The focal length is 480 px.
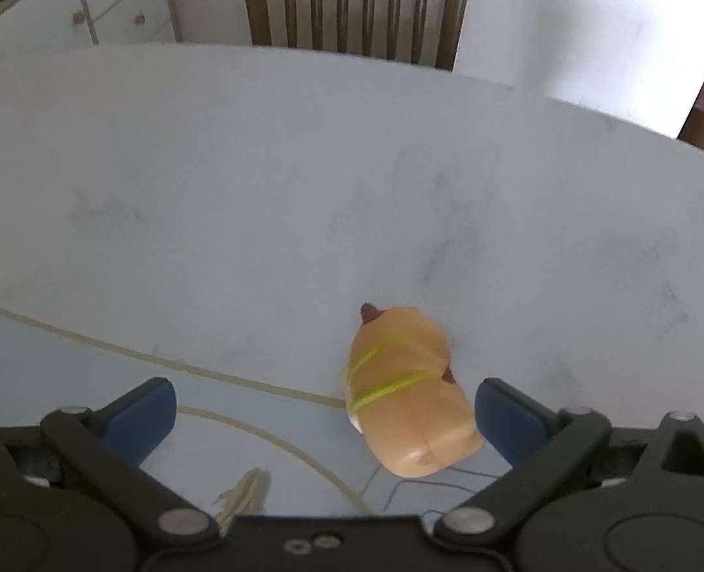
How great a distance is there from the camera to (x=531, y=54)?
2.926ft

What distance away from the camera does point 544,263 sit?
0.860 feet

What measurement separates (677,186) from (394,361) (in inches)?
11.17

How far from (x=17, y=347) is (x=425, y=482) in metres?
0.23

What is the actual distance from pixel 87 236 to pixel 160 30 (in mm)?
868

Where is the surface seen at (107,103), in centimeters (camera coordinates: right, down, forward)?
(-20.9, -15.6, 35.7)

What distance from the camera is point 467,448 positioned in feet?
0.54

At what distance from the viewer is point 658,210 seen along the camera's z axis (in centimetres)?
28.8

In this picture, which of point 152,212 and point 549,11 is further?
point 549,11

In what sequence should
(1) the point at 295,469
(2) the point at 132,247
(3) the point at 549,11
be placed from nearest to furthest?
(1) the point at 295,469, (2) the point at 132,247, (3) the point at 549,11

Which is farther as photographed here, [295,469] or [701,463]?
[295,469]

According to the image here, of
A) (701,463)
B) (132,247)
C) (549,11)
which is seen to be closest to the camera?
(701,463)

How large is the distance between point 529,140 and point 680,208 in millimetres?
126

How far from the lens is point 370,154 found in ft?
1.02

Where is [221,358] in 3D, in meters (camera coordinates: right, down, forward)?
(-0.063, 0.035, 0.228)

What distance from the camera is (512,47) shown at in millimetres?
882

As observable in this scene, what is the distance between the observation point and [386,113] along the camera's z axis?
0.34 metres

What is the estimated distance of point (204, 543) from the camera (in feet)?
0.17

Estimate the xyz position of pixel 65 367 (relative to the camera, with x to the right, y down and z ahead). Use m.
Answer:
(-0.150, 0.044, 0.222)

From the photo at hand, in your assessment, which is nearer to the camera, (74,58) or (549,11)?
(74,58)

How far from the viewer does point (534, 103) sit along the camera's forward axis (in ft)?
1.14

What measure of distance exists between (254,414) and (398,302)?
0.09m

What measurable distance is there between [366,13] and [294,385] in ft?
2.67
